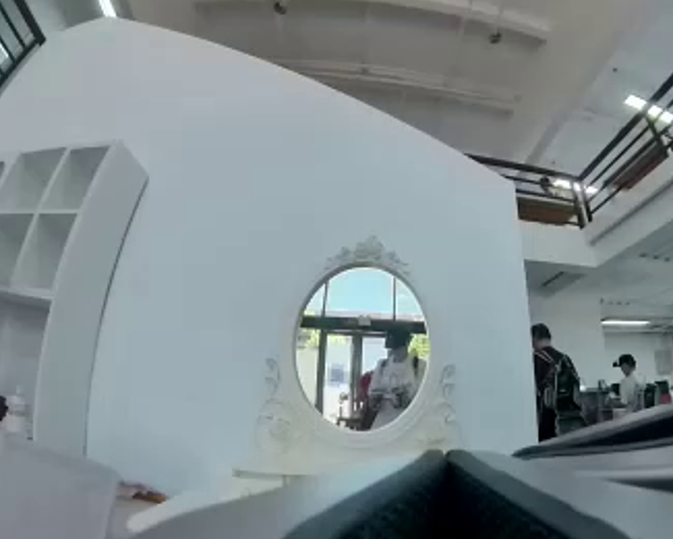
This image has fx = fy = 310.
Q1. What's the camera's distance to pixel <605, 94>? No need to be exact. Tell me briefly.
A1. 11 feet from the camera.

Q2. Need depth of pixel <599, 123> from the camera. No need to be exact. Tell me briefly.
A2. The depth is 12 feet.

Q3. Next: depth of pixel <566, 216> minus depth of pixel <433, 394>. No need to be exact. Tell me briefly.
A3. Pixel <566, 216> is 8 feet farther back.

